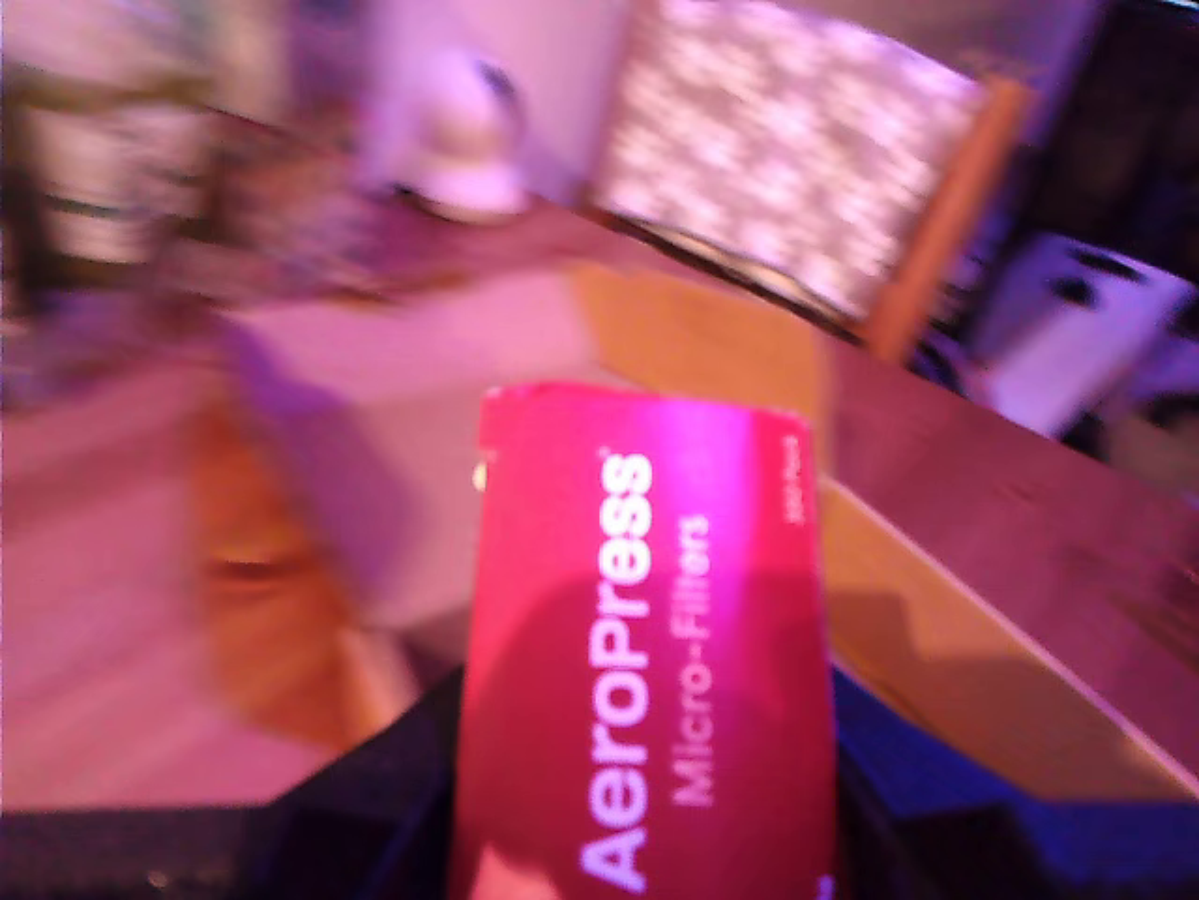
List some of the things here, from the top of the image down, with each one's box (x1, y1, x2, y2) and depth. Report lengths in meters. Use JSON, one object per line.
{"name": "patterned chair", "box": [590, 0, 1029, 362], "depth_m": 0.655}
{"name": "white jar", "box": [414, 51, 528, 223], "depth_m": 0.632}
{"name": "open cardboard box", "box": [227, 264, 1199, 801], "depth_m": 0.429}

